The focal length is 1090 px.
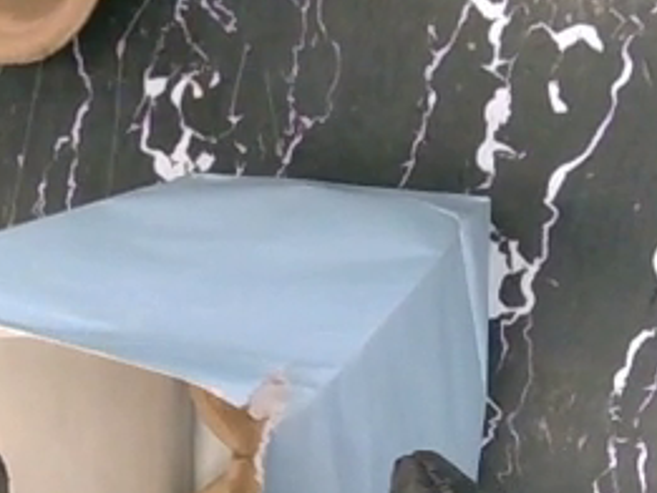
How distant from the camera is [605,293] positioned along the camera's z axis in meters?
0.39

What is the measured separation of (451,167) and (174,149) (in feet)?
0.35

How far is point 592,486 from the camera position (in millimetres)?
399

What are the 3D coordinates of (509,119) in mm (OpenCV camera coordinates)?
(61, -43, 386)

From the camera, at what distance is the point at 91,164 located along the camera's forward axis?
429 millimetres

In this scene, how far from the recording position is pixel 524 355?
397 millimetres

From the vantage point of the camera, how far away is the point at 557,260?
1.277ft

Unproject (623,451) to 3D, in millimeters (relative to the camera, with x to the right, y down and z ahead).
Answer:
(105, 74, 394)

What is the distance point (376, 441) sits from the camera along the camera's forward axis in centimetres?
19.5

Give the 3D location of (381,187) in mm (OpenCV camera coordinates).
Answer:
(18, -21, 399)

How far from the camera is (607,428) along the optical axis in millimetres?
394

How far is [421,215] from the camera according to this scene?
0.34m

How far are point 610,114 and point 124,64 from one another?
0.18 metres

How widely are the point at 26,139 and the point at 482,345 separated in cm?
19.8

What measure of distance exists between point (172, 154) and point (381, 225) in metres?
0.14

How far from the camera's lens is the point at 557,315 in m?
0.39

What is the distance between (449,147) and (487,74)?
2.8 cm
